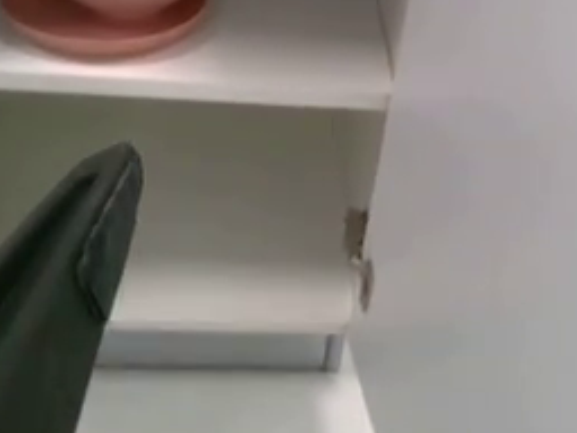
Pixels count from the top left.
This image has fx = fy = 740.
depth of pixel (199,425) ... 799 mm
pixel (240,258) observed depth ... 803 mm
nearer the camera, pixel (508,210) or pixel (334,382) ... pixel (508,210)
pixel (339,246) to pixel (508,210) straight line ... 439 mm
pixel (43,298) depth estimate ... 90 mm
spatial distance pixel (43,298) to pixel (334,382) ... 772 mm
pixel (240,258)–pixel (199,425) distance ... 180 mm
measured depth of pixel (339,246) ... 814 mm
